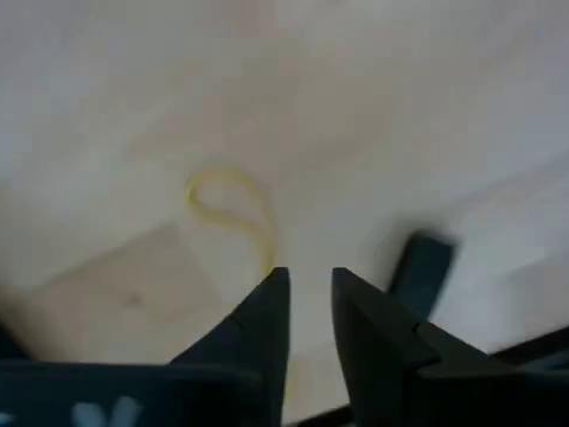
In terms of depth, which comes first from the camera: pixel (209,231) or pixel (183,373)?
Pixel (183,373)

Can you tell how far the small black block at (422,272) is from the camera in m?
Approximately 0.178 m

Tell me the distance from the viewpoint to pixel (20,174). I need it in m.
Approximately 0.160 m

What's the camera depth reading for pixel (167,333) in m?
Approximately 0.194 m

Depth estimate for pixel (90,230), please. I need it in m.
Approximately 0.171 m

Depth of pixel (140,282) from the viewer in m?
Approximately 0.183 m

